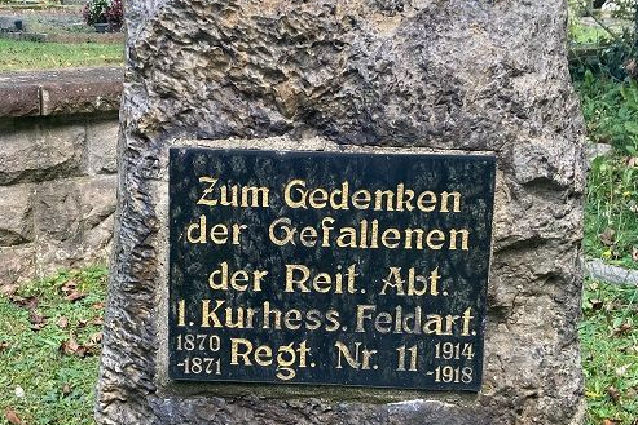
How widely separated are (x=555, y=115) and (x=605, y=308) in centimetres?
245

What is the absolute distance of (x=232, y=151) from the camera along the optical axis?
94.2 inches

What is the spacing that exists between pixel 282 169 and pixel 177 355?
1.76ft

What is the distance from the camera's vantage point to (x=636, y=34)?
25.2ft

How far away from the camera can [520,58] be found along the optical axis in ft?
7.96

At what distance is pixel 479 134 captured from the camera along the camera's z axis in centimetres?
241

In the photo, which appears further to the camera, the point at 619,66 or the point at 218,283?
the point at 619,66

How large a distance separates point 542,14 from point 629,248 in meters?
3.18

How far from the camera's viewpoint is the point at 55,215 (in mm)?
4811

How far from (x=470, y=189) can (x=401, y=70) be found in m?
0.33

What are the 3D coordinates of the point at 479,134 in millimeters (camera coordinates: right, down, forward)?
(380, -184, 2412)

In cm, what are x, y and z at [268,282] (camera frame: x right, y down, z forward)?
(-13, 17, 249)

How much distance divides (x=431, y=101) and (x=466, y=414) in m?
0.79

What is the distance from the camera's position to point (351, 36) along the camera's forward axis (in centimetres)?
239

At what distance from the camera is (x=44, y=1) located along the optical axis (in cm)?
2377

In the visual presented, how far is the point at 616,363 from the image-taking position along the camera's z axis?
13.4ft

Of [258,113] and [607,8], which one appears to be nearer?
[258,113]

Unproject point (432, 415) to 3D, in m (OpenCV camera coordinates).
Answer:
(0.29, 0.51, 2.54)

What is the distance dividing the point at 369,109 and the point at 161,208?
1.83ft

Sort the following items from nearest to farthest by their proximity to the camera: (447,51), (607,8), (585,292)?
(447,51) < (585,292) < (607,8)

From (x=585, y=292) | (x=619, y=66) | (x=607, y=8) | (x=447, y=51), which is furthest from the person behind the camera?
(x=607, y=8)

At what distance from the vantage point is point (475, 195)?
242cm
